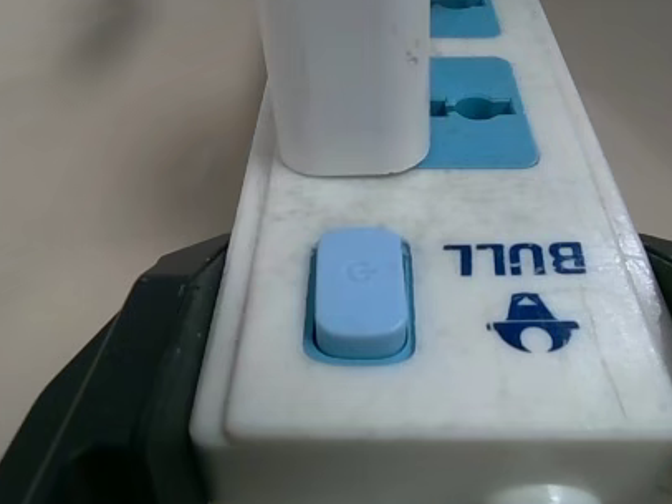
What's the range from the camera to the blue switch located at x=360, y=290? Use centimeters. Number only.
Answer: 7.6
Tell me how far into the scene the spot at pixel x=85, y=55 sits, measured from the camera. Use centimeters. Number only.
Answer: 17.4
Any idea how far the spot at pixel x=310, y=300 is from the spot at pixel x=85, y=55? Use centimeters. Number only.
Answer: 12.8
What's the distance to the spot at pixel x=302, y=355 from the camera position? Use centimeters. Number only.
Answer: 7.5
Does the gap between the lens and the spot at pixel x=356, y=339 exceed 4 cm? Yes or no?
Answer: yes
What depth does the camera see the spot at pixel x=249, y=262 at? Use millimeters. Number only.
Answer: 86
